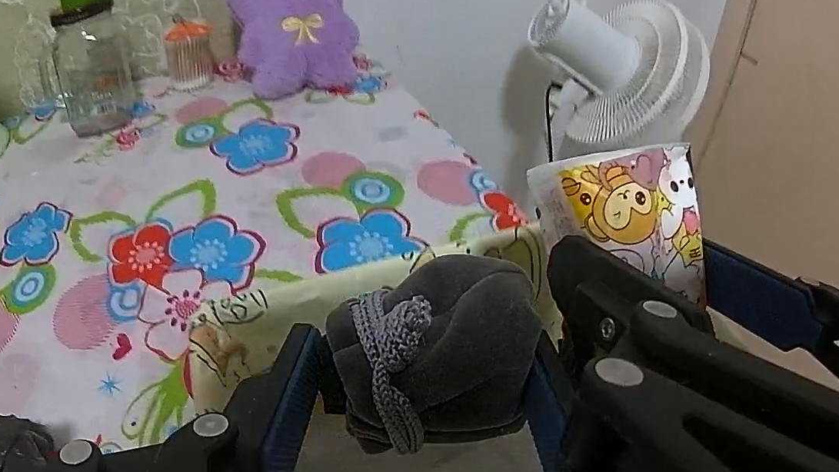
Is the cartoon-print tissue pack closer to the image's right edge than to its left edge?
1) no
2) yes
2)

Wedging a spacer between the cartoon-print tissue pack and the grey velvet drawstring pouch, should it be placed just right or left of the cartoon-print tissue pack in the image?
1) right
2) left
2)

